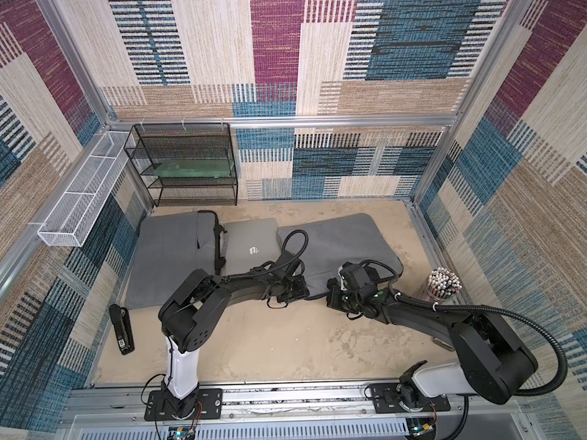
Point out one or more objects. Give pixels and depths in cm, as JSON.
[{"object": "grey zippered laptop sleeve", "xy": [197, 238], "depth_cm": 107.5}, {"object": "green board on shelf", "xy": [193, 169], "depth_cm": 95.5}, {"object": "black wire mesh shelf", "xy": [193, 169], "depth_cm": 95.5}]
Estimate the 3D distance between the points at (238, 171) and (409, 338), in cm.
85.9
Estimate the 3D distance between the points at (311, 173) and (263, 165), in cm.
20.5
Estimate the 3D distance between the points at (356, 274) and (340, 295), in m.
0.128
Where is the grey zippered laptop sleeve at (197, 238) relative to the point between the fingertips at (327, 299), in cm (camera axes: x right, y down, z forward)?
-47.2, -19.3, 15.6
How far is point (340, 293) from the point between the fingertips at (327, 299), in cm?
10.4
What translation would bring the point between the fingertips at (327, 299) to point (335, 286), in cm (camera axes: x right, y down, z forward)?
0.5, -5.9, -9.2
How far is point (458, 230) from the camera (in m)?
1.008
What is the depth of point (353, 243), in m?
1.066
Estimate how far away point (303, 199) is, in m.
1.269
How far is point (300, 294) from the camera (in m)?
0.837
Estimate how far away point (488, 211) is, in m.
0.857
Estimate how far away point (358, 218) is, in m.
1.156
